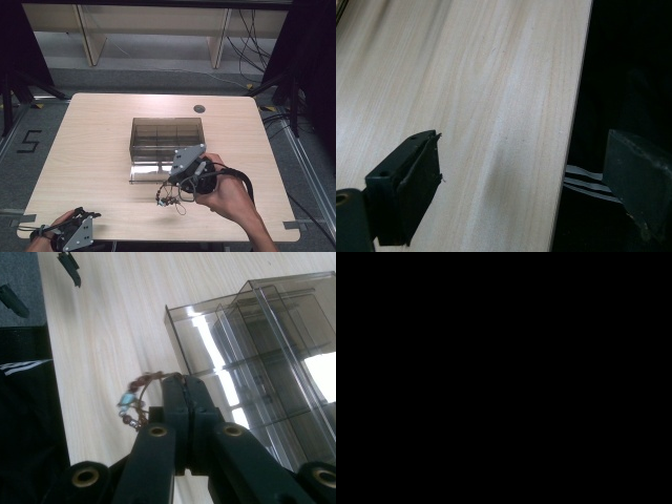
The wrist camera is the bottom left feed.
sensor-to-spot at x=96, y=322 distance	31.5cm
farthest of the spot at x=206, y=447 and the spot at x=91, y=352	the spot at x=91, y=352
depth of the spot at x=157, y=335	32.9cm
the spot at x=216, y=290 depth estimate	37.7cm
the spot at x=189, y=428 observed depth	8.4cm
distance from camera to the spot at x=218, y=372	33.0cm
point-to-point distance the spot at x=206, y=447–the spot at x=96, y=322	27.9cm
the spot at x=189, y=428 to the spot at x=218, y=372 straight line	25.5cm
